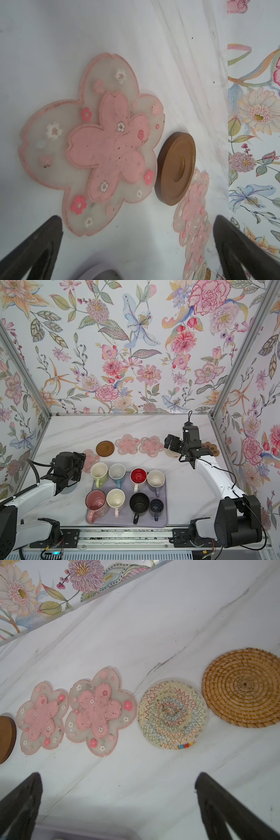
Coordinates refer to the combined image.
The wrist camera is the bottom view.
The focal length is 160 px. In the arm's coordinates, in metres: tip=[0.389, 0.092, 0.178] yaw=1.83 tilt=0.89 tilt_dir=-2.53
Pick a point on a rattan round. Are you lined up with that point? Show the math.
Rattan round: at (249, 687)
Where the gripper would land, going straight down: (158, 764)
Error right in the picture ≈ 0.133 m
Error up in the picture ≈ 0.093 m
Picture right, in the arm's axes = (cos(yaw), sin(yaw)) = (cos(1.83), sin(1.83)) = (-0.256, 0.967)
Picture up, in the arm's axes = (-sin(yaw), cos(yaw)) = (-0.967, -0.256)
Move = error right × picture right + error up × picture up = 0.133 × (-0.256, 0.967) + 0.093 × (-0.967, -0.256) = (-0.124, 0.105) m
Target = tip + move = (0.389, 0.092) + (-0.124, 0.105) = (0.265, 0.197) m
Length of the move = √((-0.124)² + 0.105²) = 0.162 m
Lined up (within 0.02 m)? 0.162 ≥ 0.02, so no
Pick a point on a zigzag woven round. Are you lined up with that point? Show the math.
Zigzag woven round: at (172, 715)
Where the gripper would land, going straight down: (158, 764)
Error right in the picture ≈ 0.029 m
Error up in the picture ≈ 0.066 m
Picture right, in the arm's axes = (cos(yaw), sin(yaw)) = (cos(1.83), sin(1.83)) = (-0.256, 0.967)
Picture up, in the arm's axes = (-sin(yaw), cos(yaw)) = (-0.967, -0.256)
Move = error right × picture right + error up × picture up = 0.029 × (-0.256, 0.967) + 0.066 × (-0.967, -0.256) = (-0.071, 0.011) m
Target = tip + move = (0.389, 0.092) + (-0.071, 0.011) = (0.318, 0.103) m
Length of the move = √((-0.071)² + 0.011²) = 0.072 m
Lined up (within 0.02 m)? 0.072 ≥ 0.02, so no
